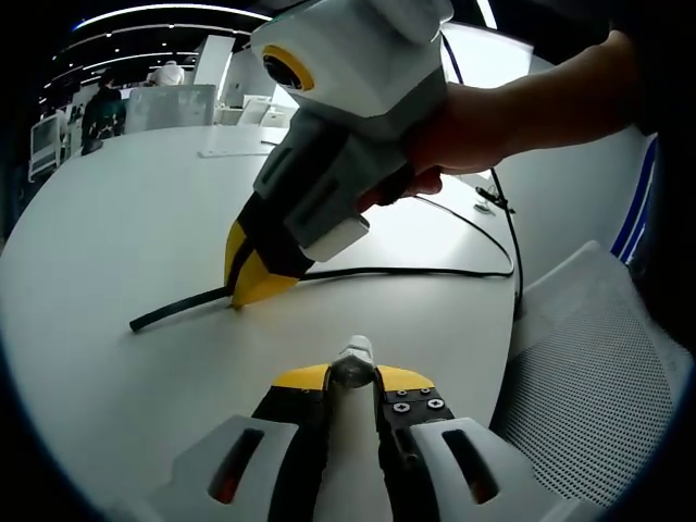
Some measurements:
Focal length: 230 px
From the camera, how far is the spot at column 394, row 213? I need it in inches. Around 15.4 in.
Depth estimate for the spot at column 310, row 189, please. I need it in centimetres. Looks like 10.9 cm.
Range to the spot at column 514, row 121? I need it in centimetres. I'd say 8.6 cm.
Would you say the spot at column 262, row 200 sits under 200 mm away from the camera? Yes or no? yes
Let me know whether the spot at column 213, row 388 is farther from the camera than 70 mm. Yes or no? yes
